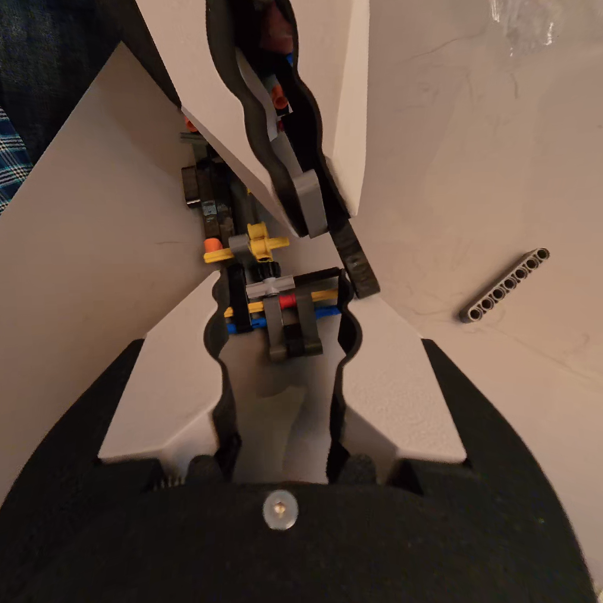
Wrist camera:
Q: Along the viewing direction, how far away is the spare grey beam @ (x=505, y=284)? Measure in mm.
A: About 161 mm
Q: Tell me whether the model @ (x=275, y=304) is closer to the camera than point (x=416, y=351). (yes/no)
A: No
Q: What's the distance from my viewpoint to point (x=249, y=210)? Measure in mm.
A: About 155 mm
